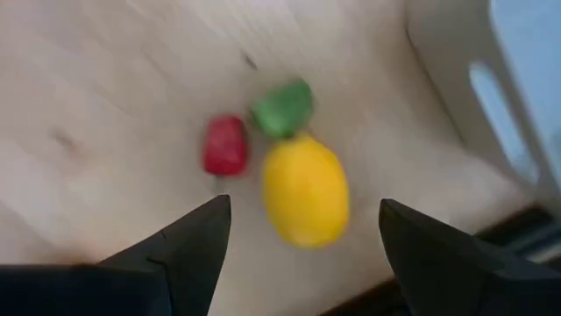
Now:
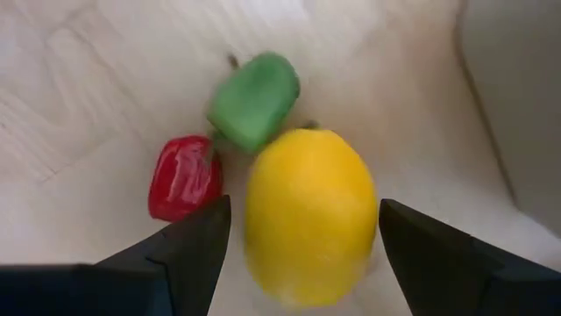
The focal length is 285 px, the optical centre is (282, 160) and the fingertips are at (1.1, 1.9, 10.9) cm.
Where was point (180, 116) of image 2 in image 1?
[214, 97]
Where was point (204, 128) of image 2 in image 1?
[236, 109]
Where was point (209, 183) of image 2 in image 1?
[242, 148]
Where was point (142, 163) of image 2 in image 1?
[190, 130]
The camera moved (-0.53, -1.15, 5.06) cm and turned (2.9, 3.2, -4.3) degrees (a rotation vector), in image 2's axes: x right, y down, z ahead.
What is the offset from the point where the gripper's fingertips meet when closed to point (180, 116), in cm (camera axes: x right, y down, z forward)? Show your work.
Match in image 1: (214, 97)
Lens distortion: small
With the camera's turn undone = (214, 97) rotated by (-2.9, -3.2, 4.3) degrees = (202, 106)
Shift in x = 202 - 180 = 22 px
Pixels from centre = 202 - 282 = -80 px
Depth = (focal length × move right - pixels from centre × move ahead) / shift = (285 × (-0.53) - (-80) × 5.06) / 22 = (-151.05 - (-404.8)) / 22 = 253.75 / 22 = 11.5 cm
Right of the camera = (x - centre x) × depth / focal length = (180 - 282) × 11.5 / 285 = -4.1 cm
Down from the camera = (y - centre y) × depth / focal length = (116 - 160) × 11.5 / 285 = -1.8 cm
From the fingertips = (right, down, depth) - fingertips = (-4.1, -1.8, 11.5) - (1.1, 1.9, 10.9) = (-5.2, -3.7, 0.6) cm
Between the fingers? no
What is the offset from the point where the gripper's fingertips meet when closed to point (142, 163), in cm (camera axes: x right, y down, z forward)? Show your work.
Match in image 1: (190, 130)
Lens distortion: small
With the camera's turn undone = (190, 130) rotated by (-2.9, -3.2, 4.3) degrees = (175, 137)
Shift in x = 175 - 142 = 33 px
Pixels from centre = 175 - 282 = -107 px
Depth = (focal length × move right - pixels from centre × move ahead) / shift = (285 × (-0.53) - (-107) × 5.06) / 33 = (-151.05 - (-541.42)) / 33 = 390.37 / 33 = 11.8 cm
Right of the camera = (x - centre x) × depth / focal length = (142 - 282) × 11.8 / 285 = -5.8 cm
Down from the camera = (y - centre y) × depth / focal length = (163 - 160) × 11.8 / 285 = 0.1 cm
From the fingertips = (right, down, depth) - fingertips = (-5.8, 0.1, 11.8) - (1.1, 1.9, 10.9) = (-6.9, -1.8, 0.9) cm
Between the fingers? no
